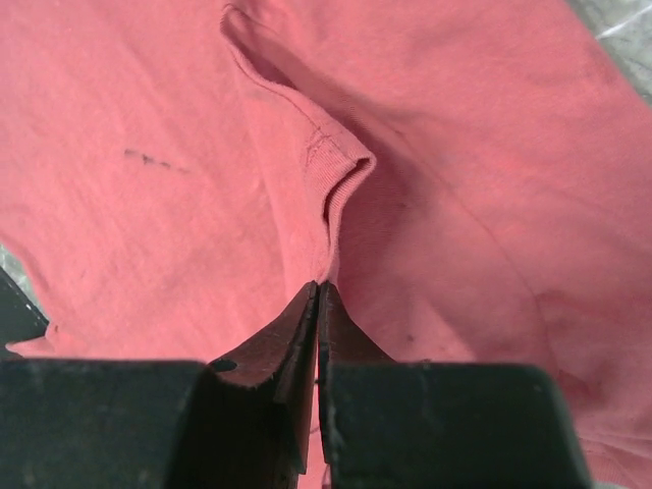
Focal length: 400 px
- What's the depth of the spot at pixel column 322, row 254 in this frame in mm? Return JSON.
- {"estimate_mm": 163}
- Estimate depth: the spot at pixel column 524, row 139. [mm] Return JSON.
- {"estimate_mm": 135}
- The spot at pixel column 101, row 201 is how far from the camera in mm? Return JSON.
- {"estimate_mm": 253}
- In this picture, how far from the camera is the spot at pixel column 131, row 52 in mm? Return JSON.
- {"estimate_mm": 201}
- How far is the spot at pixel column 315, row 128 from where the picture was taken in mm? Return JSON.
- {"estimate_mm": 149}
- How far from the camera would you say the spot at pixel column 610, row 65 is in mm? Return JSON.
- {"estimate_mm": 122}
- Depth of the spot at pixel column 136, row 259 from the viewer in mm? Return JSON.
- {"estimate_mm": 255}
